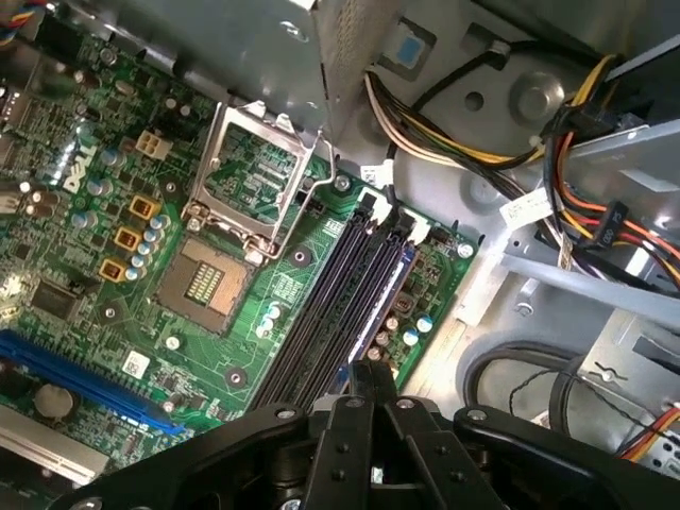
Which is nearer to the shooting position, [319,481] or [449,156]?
[319,481]

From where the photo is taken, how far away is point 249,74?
15.2 centimetres

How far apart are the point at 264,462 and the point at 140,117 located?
0.183 metres

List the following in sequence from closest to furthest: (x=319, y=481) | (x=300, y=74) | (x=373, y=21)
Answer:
(x=319, y=481) → (x=300, y=74) → (x=373, y=21)

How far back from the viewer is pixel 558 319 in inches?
9.25

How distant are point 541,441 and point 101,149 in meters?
0.228

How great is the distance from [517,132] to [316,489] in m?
0.207

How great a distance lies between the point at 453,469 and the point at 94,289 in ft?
0.677

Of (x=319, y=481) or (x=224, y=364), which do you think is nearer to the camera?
(x=319, y=481)

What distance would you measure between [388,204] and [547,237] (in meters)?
0.087

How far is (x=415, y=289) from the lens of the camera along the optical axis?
220 millimetres

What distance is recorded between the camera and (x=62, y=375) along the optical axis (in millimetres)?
215

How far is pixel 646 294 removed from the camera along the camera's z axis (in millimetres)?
114

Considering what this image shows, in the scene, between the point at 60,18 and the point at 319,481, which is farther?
the point at 60,18

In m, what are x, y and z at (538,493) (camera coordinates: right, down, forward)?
(0.045, 0.053, 0.094)

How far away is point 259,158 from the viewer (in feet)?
0.699

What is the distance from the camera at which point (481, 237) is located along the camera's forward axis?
22.6cm

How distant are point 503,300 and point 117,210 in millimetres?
213

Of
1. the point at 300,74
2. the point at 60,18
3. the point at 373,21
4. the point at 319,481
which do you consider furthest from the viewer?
the point at 60,18

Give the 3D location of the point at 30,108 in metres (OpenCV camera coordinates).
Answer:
(-0.156, -0.076, 0.208)

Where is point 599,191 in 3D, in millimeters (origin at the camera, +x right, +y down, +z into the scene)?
(120, -32, 193)

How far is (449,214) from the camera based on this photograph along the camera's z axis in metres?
0.226

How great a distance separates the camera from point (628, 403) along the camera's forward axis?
190 mm
